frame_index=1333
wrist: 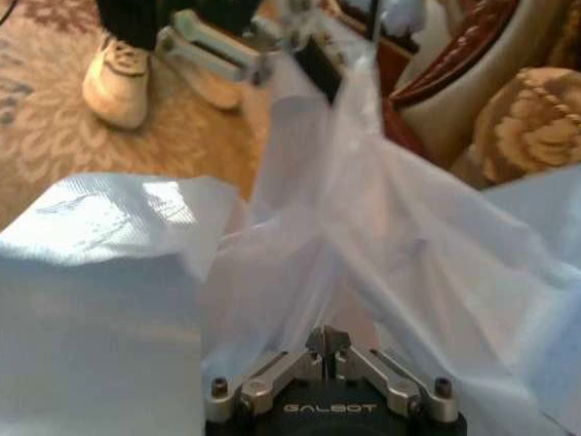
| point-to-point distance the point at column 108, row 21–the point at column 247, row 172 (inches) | 13.4 |
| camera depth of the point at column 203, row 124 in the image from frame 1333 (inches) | 31.0 |
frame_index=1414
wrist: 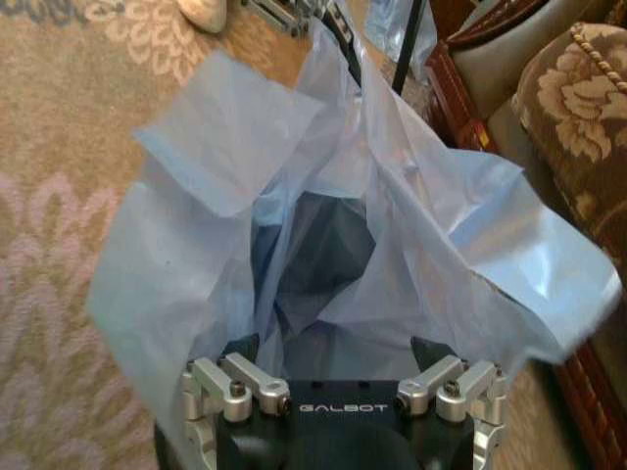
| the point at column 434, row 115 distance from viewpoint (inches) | 40.9 |
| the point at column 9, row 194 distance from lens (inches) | 15.8 |
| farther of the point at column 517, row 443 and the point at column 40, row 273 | point at column 517, row 443 |
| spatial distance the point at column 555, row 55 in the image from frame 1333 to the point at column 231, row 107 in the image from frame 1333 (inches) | 28.4 |
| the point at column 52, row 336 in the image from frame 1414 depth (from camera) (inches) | 14.4 |
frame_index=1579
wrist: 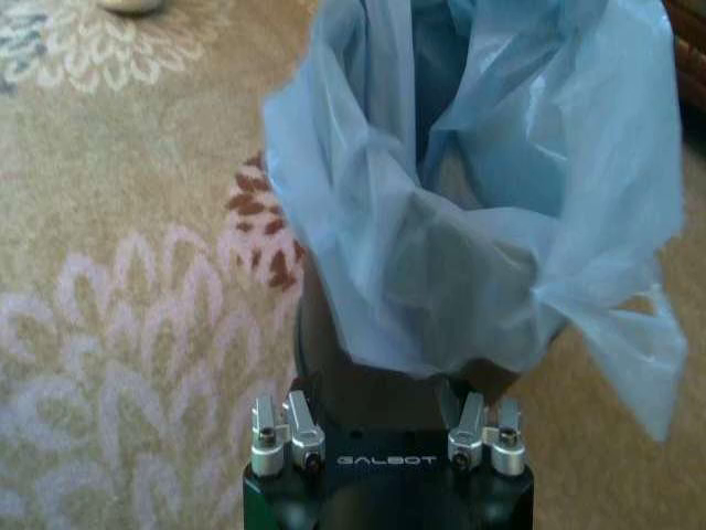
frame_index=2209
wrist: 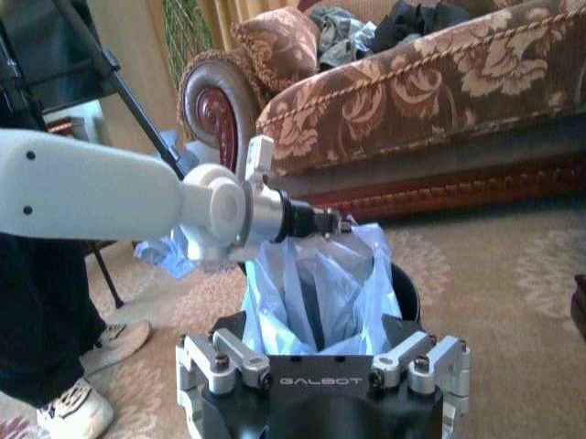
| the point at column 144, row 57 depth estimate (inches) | 114.1 |
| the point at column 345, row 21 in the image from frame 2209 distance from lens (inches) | 58.3 |
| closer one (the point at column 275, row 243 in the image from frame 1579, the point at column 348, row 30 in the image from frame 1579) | point at column 348, row 30 in the image from frame 1579 |
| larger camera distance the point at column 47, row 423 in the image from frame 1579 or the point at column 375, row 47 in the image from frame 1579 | point at column 47, row 423 in the image from frame 1579 |
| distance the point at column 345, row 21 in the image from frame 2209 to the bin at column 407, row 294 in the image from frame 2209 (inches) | 53.3 |
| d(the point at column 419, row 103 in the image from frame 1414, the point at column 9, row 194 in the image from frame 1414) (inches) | 42.4 |
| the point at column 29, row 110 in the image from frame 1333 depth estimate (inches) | 22.5 |
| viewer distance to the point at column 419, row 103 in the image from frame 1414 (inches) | 43.6 |
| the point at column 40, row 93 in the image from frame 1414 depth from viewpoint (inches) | 18.6 |
